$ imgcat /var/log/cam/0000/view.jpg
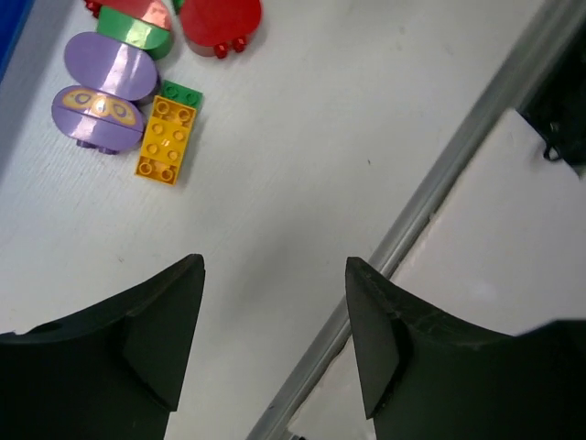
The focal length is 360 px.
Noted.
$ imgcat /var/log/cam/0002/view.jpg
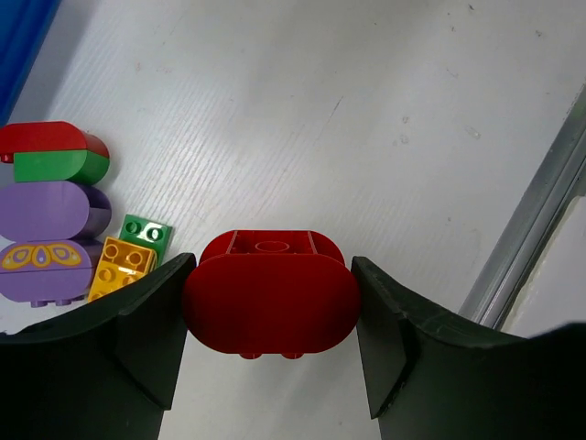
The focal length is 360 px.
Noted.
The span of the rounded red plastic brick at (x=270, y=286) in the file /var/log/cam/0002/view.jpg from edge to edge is 2.4 inches.
